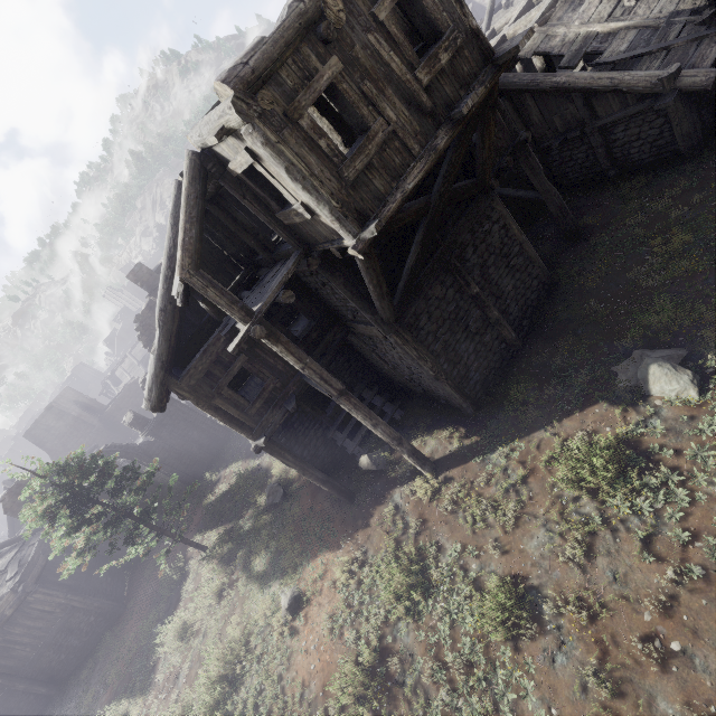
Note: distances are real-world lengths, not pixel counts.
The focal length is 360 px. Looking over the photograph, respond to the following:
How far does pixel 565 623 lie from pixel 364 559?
5.83 m

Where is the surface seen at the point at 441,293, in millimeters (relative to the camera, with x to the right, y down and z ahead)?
(2348, -1812, 10086)

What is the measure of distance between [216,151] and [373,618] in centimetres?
1165

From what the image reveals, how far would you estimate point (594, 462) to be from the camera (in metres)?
7.57

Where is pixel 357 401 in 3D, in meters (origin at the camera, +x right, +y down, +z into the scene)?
(-0.01, 1.15, 9.59)

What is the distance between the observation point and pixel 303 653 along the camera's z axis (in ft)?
34.3

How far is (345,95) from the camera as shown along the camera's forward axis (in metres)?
5.92

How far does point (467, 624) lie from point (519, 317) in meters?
8.64

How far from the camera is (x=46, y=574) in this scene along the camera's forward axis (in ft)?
64.2

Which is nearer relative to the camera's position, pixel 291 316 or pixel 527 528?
pixel 527 528

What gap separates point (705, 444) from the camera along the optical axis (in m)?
6.79

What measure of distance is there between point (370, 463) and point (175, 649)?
11.6m

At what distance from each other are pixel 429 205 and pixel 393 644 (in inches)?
416

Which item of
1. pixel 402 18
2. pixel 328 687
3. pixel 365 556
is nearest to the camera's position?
pixel 402 18

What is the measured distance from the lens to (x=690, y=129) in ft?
36.8

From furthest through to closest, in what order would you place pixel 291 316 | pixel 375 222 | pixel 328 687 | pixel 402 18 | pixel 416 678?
1. pixel 291 316
2. pixel 328 687
3. pixel 402 18
4. pixel 416 678
5. pixel 375 222

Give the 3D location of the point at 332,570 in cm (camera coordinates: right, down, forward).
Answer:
(-82, 693, 1170)

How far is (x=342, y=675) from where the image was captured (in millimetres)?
8727

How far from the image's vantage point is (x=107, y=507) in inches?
625

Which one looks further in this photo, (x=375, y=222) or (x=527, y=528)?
(x=527, y=528)

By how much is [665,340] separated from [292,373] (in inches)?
385

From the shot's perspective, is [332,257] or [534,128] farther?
[534,128]

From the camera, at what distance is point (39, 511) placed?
1348 centimetres
